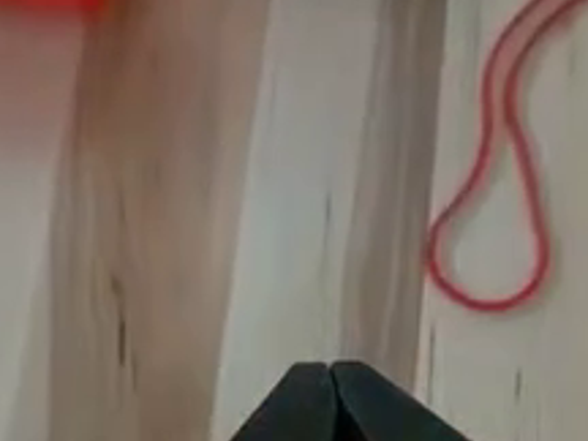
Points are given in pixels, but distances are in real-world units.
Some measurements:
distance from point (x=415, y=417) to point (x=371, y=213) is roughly 124 millimeters
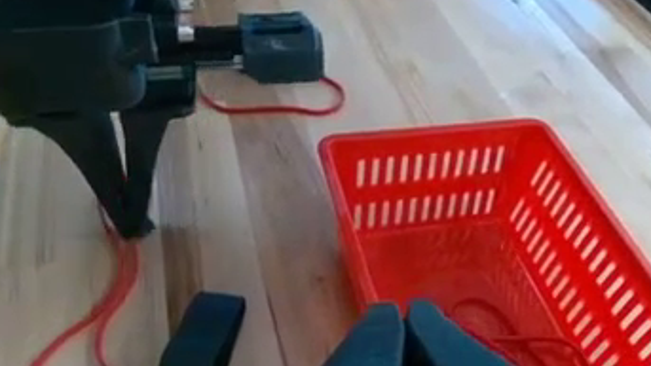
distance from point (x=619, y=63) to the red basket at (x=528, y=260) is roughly 232 millimeters
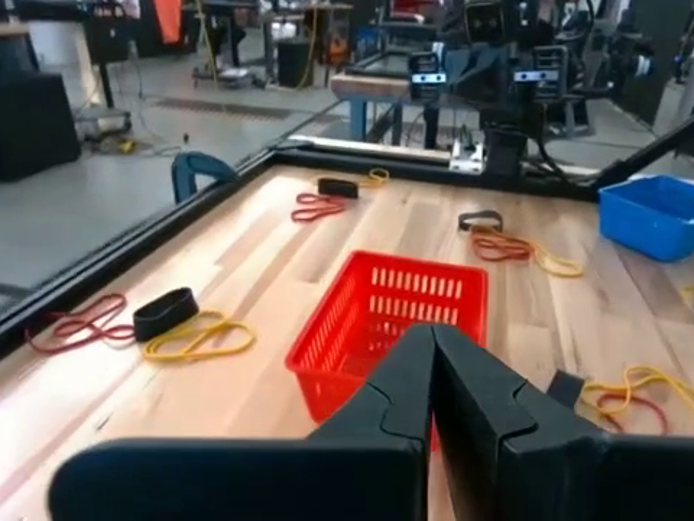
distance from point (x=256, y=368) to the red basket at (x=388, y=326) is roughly 110 millimeters
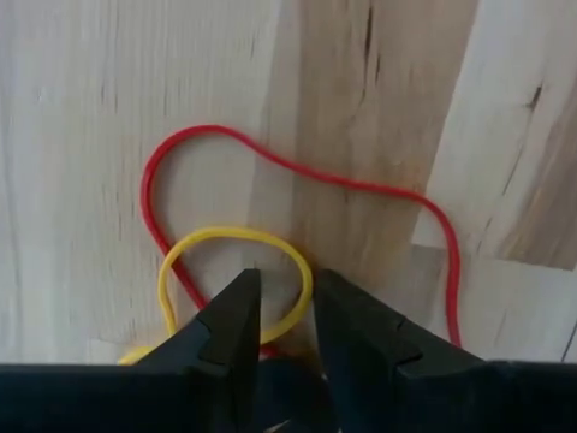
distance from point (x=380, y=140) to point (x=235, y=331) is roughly 59 millimeters
